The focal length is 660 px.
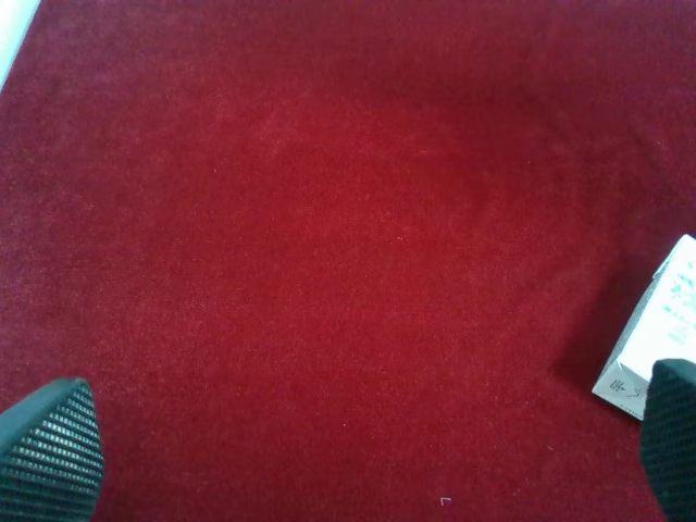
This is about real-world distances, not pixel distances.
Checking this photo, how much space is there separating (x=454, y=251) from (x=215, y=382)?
0.577 ft

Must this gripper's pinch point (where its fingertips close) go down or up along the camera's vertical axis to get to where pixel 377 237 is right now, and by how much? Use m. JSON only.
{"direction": "up", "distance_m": 0.045}

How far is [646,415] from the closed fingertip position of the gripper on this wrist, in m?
0.049

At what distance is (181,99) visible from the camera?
515 mm

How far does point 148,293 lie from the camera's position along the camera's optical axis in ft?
1.373

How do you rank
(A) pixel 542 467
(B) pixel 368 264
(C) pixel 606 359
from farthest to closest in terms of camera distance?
1. (B) pixel 368 264
2. (C) pixel 606 359
3. (A) pixel 542 467

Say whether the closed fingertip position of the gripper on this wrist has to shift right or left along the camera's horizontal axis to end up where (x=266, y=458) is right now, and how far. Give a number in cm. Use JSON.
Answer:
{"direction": "left", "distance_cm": 5.0}

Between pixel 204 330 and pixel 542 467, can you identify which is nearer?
pixel 542 467

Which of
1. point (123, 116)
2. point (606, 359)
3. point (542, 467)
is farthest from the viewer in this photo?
point (123, 116)

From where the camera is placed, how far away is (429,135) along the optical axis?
50.3 cm

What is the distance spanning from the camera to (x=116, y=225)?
1.466ft

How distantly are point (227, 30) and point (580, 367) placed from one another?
38.8cm

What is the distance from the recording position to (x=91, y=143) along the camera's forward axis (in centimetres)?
48.7

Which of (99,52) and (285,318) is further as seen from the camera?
(99,52)

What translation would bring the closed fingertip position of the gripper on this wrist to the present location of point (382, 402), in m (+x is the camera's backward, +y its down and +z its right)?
(-0.262, 0.053, 0.014)

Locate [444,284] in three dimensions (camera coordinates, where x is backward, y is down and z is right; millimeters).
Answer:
(-429, 14, 60)

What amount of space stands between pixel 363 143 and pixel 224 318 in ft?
0.572

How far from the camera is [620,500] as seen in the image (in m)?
0.357

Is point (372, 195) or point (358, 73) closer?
point (372, 195)

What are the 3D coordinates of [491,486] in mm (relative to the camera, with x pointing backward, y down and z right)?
(-358, 120, 75)

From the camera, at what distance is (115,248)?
1.433 feet

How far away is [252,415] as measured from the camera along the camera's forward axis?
0.376m

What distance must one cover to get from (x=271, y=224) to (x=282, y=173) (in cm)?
4.6

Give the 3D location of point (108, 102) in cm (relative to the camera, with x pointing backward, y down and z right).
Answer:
(-51.0, -12.2, -18.5)

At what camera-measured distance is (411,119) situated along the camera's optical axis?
0.512 meters

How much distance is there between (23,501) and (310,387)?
0.967ft

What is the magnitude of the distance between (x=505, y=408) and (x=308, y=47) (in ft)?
1.106
